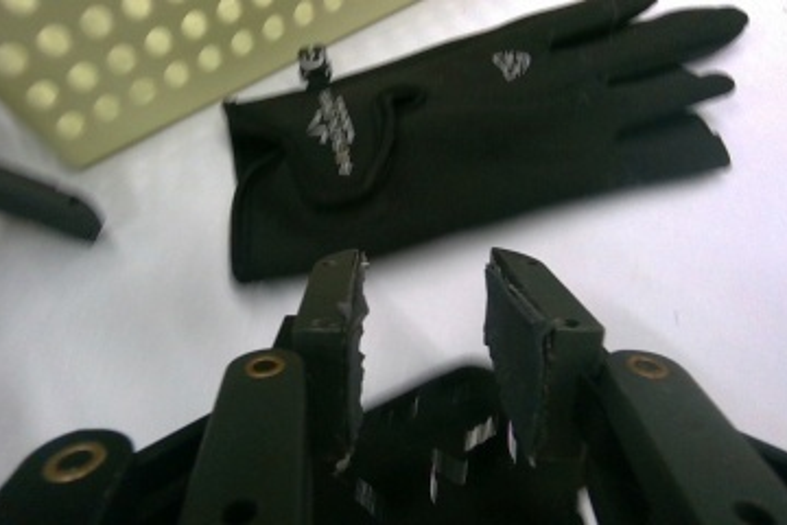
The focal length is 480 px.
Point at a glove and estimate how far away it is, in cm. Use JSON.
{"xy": [530, 117], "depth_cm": 17.5}
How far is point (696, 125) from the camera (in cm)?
17.9
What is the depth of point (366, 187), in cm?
16.3
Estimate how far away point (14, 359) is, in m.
0.163
